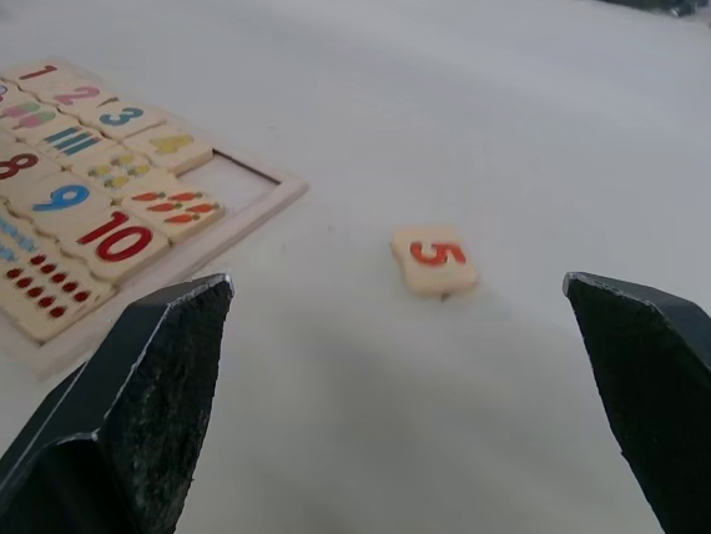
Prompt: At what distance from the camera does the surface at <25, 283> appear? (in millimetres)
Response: Depth: 165 mm.

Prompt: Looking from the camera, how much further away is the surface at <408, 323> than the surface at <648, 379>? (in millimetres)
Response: About 97 mm further away.

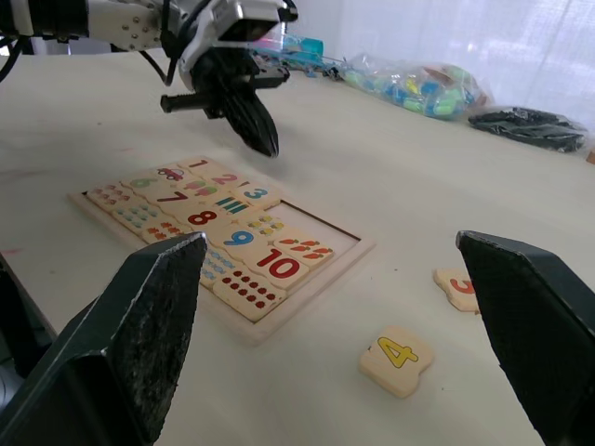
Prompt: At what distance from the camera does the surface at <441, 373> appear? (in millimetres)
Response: Depth: 179 mm.

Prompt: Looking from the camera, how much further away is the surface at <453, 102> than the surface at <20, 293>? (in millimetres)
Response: About 427 mm further away.

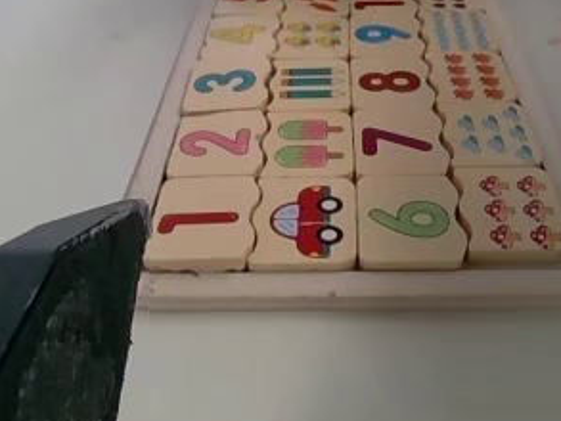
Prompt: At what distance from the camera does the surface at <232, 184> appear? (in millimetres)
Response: Depth: 221 mm.

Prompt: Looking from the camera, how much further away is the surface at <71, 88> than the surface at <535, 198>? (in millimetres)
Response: About 69 mm further away.

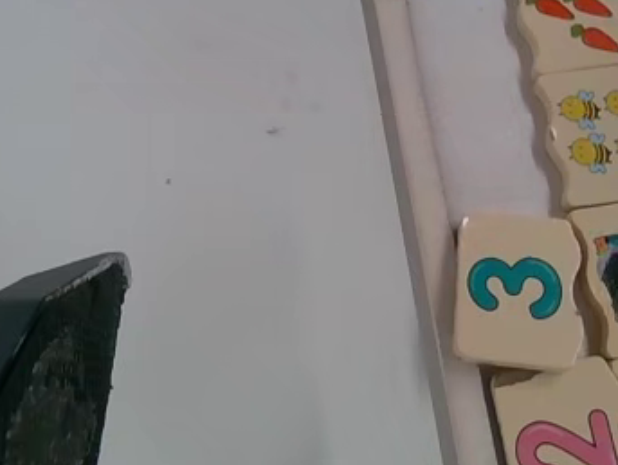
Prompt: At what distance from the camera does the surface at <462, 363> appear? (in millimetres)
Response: Depth: 168 mm.

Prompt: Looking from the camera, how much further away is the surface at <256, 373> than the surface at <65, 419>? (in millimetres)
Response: About 93 mm further away.

